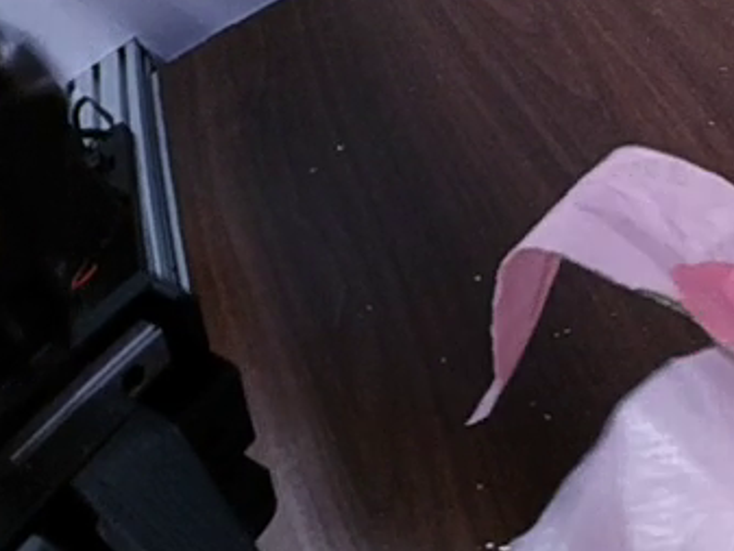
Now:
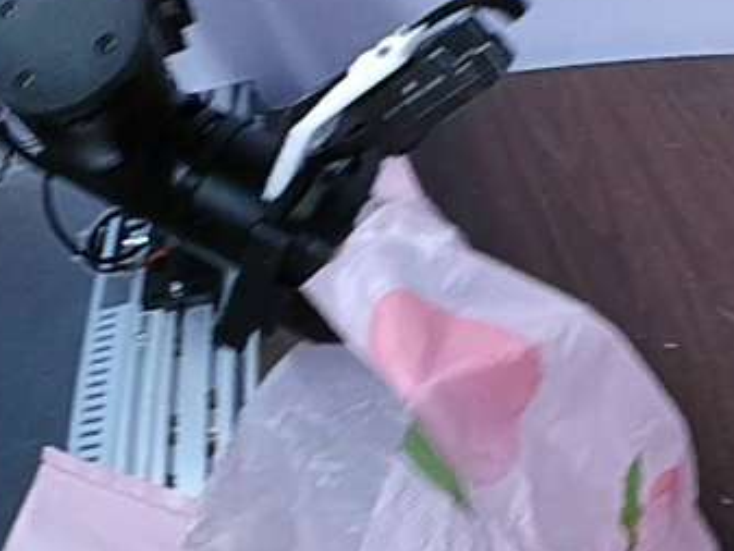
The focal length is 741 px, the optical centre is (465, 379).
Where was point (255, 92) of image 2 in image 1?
[144, 50]
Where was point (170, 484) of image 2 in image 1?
out of view
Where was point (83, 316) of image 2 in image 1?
hidden
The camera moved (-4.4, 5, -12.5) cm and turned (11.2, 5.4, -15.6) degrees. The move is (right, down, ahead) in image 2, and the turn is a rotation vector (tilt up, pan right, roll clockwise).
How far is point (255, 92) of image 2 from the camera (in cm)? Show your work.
Match in image 1: (144, 50)
Lens distortion: too large to triangulate
Estimated depth ≈ 74.3 cm
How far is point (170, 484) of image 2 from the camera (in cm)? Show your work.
Match in image 1: out of view, so can't triangulate
Estimated depth ≈ 46.1 cm
